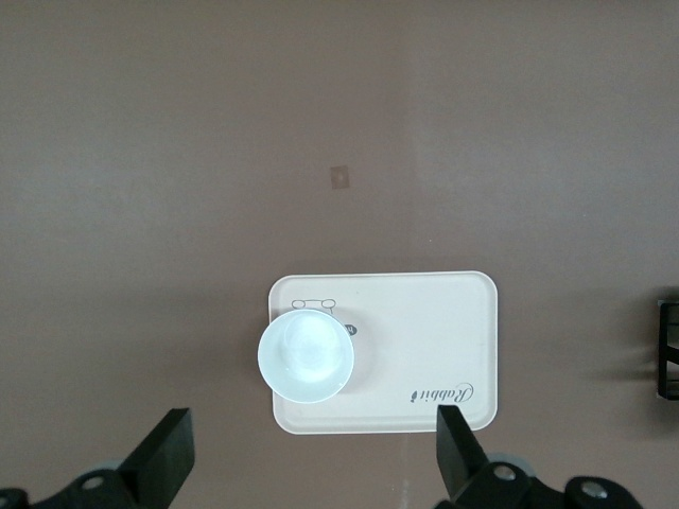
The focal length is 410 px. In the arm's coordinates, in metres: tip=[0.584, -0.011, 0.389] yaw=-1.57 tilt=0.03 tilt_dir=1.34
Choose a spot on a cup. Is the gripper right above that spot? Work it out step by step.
Cup: at (305, 354)
Where the gripper would land: (344, 281)
Error right in the picture ≈ -0.054 m
Error up in the picture ≈ -0.095 m
Picture right, in the arm's axes = (cos(yaw), sin(yaw)) = (cos(-1.57), sin(-1.57)) = (0.001, -1.000)
Picture up, in the arm's axes = (-sin(yaw), cos(yaw)) = (1.000, 0.001)
Move = error right * picture right + error up * picture up = -0.054 * (0.001, -1.000) + (-0.095) * (1.000, 0.001) = (-0.095, 0.054) m
Goal = tip + move = (0.584, -0.011) + (-0.095, 0.054) = (0.489, 0.043) m
Length of the move = sqrt((-0.095)^2 + 0.054^2) = 0.109 m
Lined up (within 0.02 m)? 0.109 >= 0.02, so no
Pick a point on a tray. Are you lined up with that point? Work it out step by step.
Tray: at (422, 328)
Where the gripper would land: (344, 281)
Error right in the picture ≈ 0.105 m
Error up in the picture ≈ -0.065 m
Picture right, in the arm's axes = (cos(yaw), sin(yaw)) = (cos(-1.57), sin(-1.57)) = (0.001, -1.000)
Picture up, in the arm's axes = (-sin(yaw), cos(yaw)) = (1.000, 0.001)
Move = error right * picture right + error up * picture up = 0.105 * (0.001, -1.000) + (-0.065) * (1.000, 0.001) = (-0.065, -0.105) m
Goal = tip + move = (0.584, -0.011) + (-0.065, -0.105) = (0.519, -0.116) m
Length of the move = sqrt((-0.065)^2 + (-0.105)^2) = 0.123 m
Lined up (within 0.02 m)? 0.123 >= 0.02, so no
